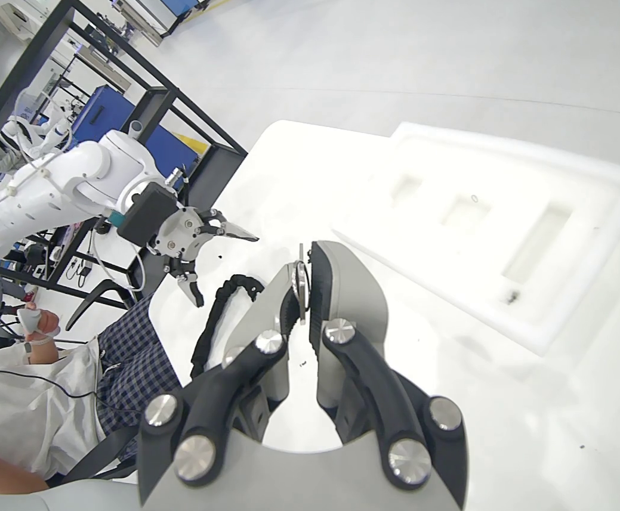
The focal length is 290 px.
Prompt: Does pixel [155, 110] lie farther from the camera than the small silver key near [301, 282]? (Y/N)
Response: Y.

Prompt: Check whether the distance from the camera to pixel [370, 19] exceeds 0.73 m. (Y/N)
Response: Y.

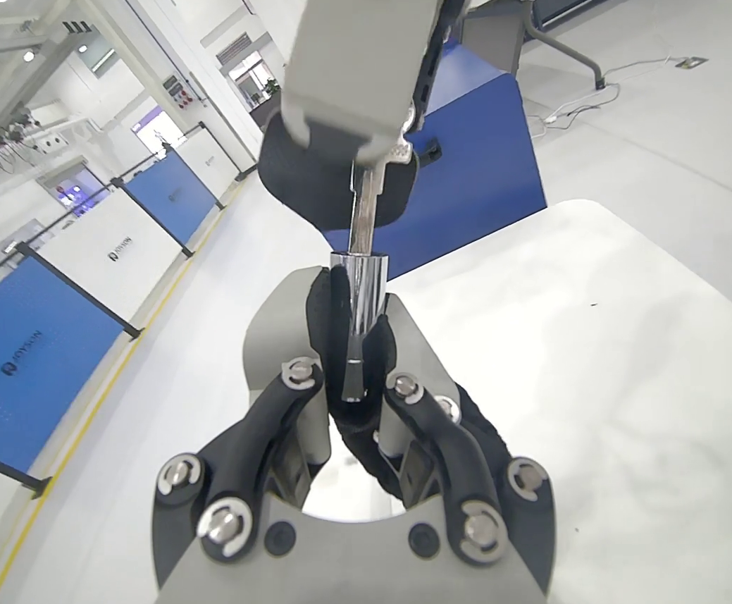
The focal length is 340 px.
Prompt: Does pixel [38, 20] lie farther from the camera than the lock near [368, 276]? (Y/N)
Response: Y.

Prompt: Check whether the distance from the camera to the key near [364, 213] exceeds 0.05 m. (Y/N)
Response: Y.

